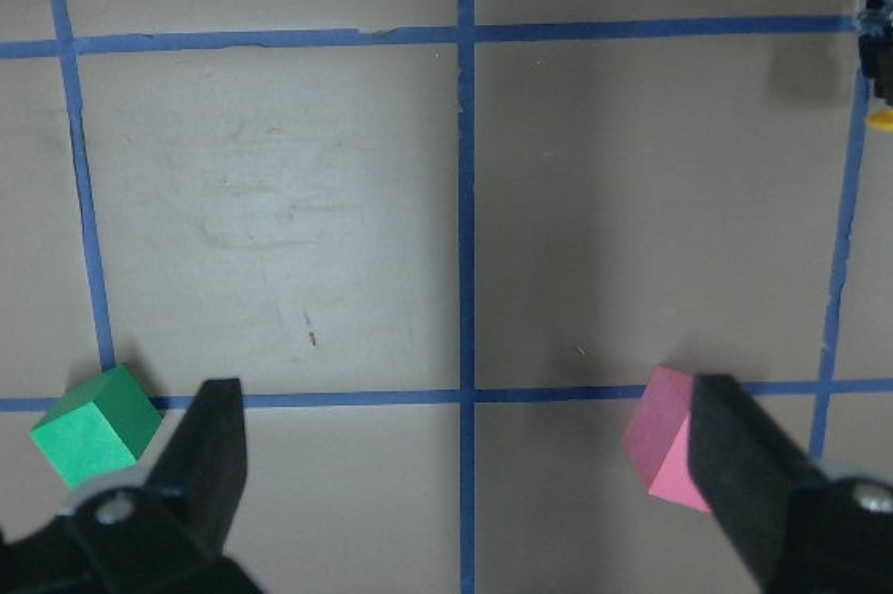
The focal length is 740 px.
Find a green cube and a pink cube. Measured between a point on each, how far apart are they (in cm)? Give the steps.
Green cube: pixel (99, 428), depth ≈ 45.2 cm
Pink cube: pixel (655, 439), depth ≈ 46.1 cm
Gap across the image ≈ 34.2 cm
Depth gap = 46.1 − 45.2 = 0.9 cm
Straight-line distance = √(gap across the image² + depth gap²) = √(34.2² + 0.9²) = 34.2 cm
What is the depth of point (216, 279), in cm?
47.6
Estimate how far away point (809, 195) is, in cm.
46.1
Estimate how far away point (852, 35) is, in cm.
43.7
